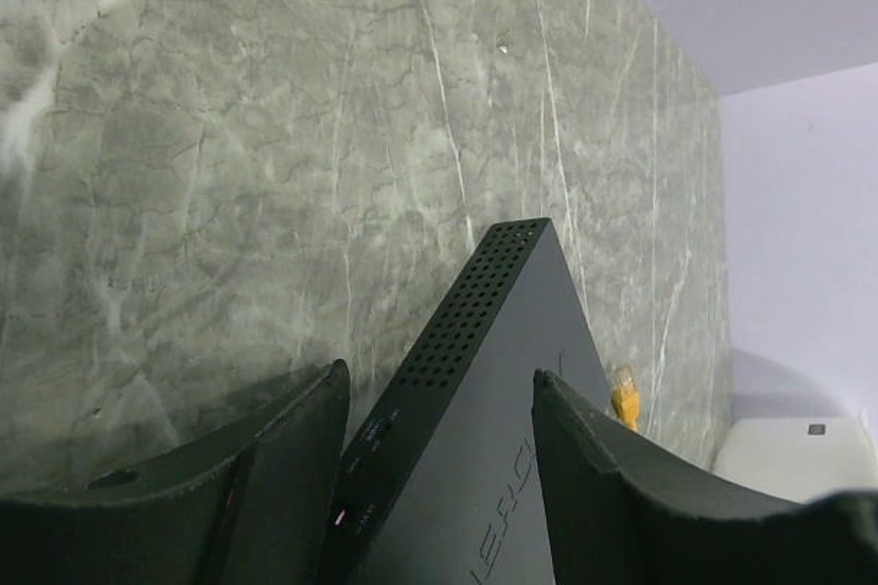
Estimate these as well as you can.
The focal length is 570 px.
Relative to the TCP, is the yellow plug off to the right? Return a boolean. True
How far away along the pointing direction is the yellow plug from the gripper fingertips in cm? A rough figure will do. 10
